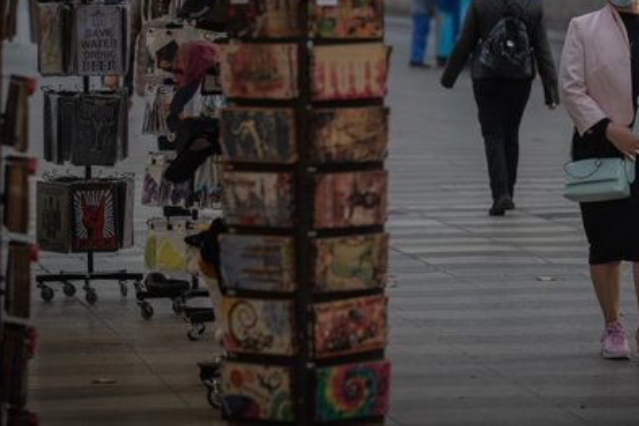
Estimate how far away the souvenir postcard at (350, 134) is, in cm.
1453.6
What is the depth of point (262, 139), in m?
14.471
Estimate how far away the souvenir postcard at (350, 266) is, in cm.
1457.3
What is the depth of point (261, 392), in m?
14.580
